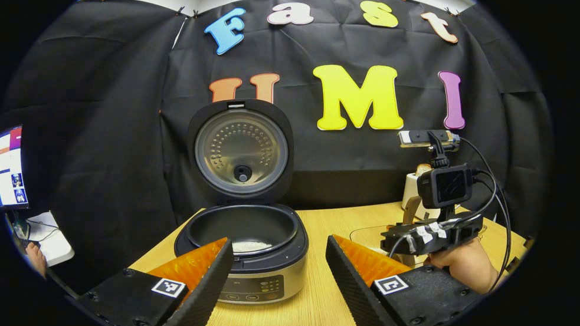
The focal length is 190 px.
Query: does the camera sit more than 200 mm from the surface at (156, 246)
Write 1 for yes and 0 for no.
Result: 1
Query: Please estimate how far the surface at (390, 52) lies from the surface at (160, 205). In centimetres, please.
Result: 126.9 cm
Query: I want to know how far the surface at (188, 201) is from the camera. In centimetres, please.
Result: 78.8 cm
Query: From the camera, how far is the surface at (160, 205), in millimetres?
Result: 713 mm
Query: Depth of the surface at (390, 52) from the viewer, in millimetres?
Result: 547 mm
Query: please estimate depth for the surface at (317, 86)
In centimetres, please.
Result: 63.5 cm
